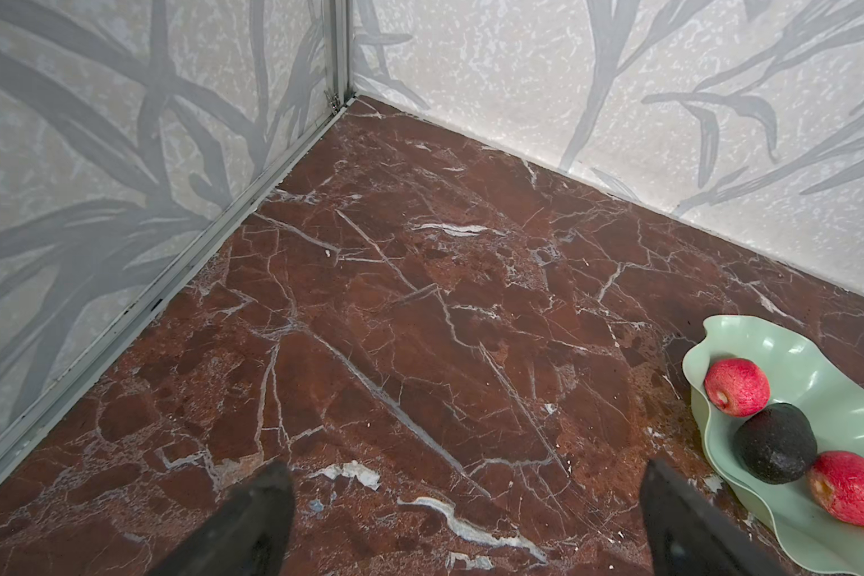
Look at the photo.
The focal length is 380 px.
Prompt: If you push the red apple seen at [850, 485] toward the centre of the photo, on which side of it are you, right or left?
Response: right

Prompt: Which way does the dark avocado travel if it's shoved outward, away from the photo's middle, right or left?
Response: right

